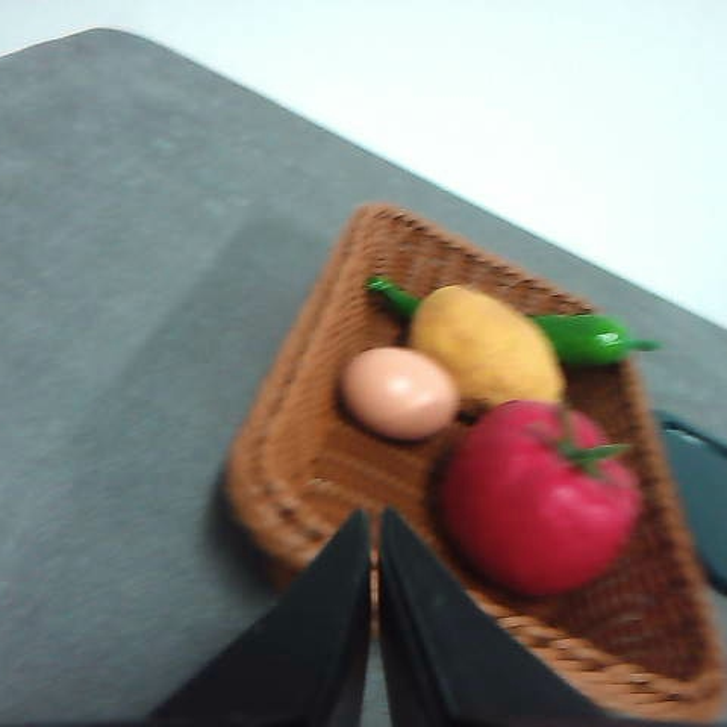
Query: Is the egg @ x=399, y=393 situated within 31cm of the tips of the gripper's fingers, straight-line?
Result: Yes.
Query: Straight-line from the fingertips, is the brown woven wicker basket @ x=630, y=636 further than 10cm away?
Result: Yes.
